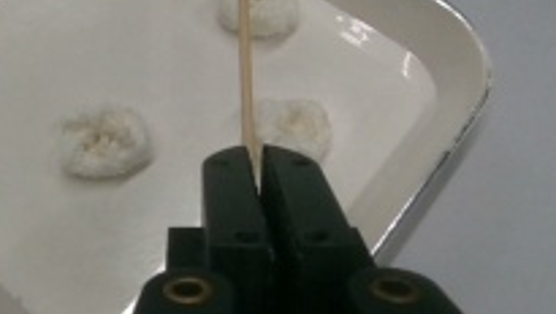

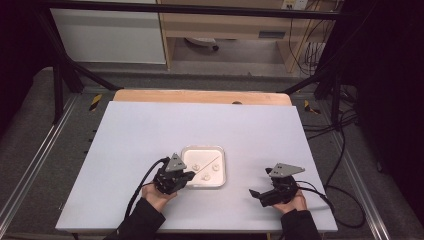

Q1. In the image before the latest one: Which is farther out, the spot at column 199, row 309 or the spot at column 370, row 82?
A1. The spot at column 370, row 82

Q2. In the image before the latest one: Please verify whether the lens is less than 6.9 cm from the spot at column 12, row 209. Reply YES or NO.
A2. NO

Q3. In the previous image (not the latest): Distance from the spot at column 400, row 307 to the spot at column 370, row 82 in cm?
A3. Around 12.7 cm

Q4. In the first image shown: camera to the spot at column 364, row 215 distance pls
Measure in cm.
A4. Around 16.0 cm

